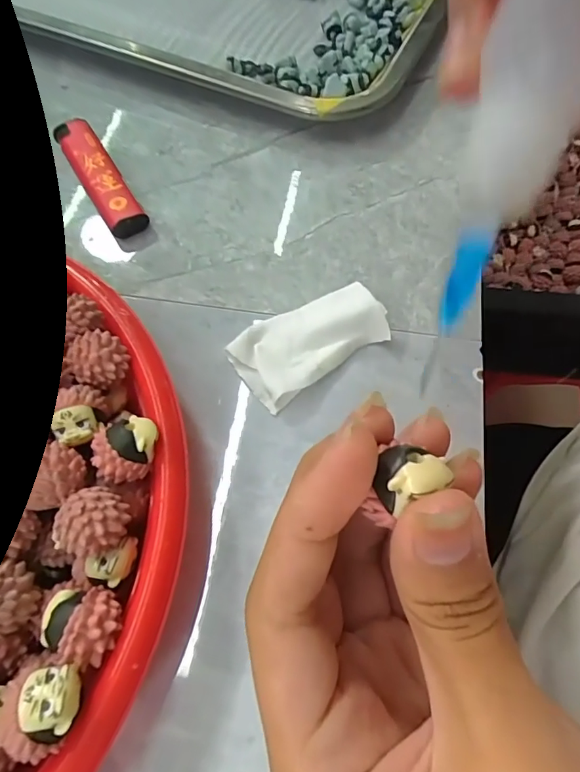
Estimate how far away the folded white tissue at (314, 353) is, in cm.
18.8
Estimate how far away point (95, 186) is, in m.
0.22
